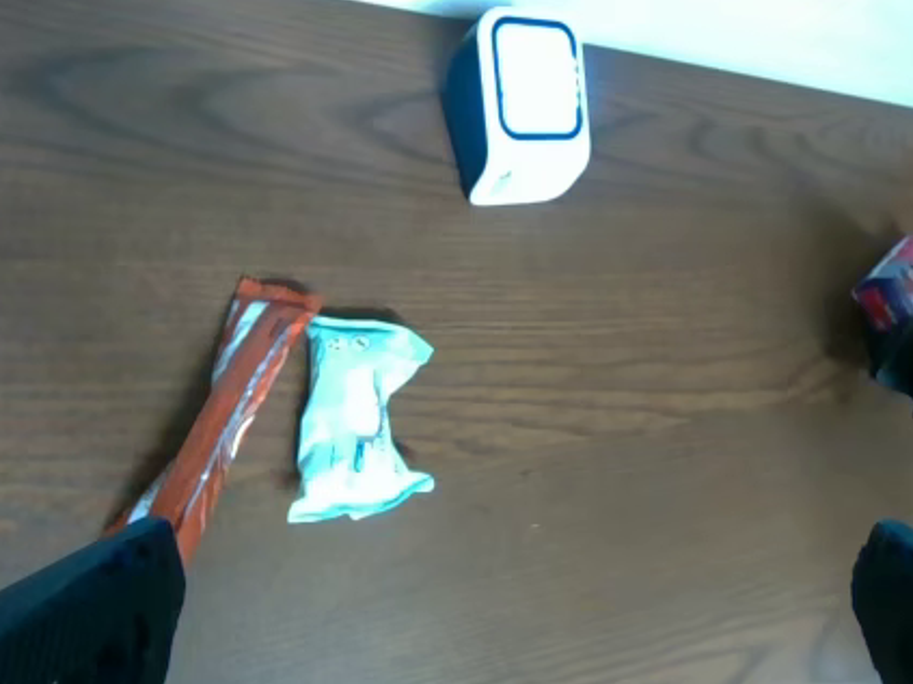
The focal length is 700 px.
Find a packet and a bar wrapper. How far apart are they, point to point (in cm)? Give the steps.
Packet: at (370, 352), depth ~ 41.9 cm
Bar wrapper: at (903, 294), depth ~ 63.1 cm
Gap in the image plane ~ 43.9 cm
Depth gap = 63.1 - 41.9 = 21.2 cm
Total distance = sqrt(gap in the image plane**2 + depth gap**2) = sqrt(43.9**2 + 21.2**2) = 48.8 cm
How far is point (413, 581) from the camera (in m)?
0.431
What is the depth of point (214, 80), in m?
0.461
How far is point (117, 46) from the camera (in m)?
0.437
